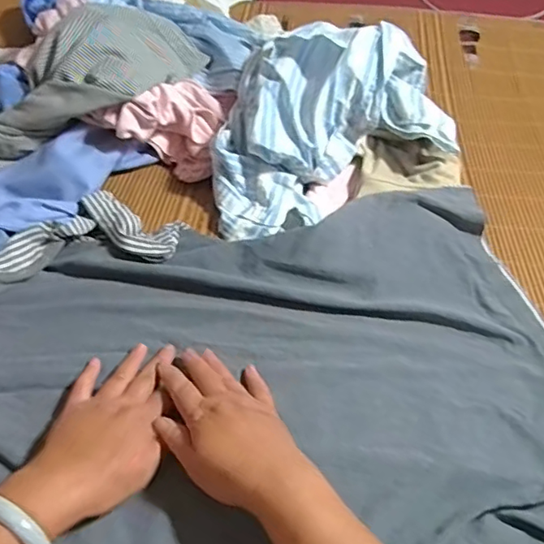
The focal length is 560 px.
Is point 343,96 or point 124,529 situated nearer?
point 124,529

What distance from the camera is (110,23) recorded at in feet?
2.412

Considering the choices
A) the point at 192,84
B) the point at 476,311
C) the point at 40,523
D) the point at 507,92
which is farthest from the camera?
the point at 507,92

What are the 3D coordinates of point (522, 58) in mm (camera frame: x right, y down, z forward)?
(489, -416, 1064)

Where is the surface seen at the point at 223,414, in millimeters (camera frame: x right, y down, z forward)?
(-40, 118, 465)

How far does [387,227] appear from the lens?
67.3cm

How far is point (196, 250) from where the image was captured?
25.68 inches

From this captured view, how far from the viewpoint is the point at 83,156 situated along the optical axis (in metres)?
0.703

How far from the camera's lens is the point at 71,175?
0.694 meters

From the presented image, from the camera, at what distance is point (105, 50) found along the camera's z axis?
27.97 inches

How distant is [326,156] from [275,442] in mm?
399

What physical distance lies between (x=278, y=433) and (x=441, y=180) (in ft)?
1.400

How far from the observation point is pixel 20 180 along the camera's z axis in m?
0.700

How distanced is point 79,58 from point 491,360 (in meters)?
0.613

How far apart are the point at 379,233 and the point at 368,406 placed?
8.89 inches

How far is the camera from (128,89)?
0.683m

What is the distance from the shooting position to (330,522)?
0.376m

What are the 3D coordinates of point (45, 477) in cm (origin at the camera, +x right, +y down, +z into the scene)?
(-16.7, 15.1, 41.6)

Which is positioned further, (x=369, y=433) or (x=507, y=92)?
(x=507, y=92)

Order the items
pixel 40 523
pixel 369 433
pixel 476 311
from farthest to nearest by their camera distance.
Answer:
pixel 476 311 > pixel 369 433 > pixel 40 523

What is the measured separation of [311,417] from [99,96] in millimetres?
464

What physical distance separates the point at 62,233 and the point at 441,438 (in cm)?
45.3

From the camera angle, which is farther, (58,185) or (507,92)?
(507,92)
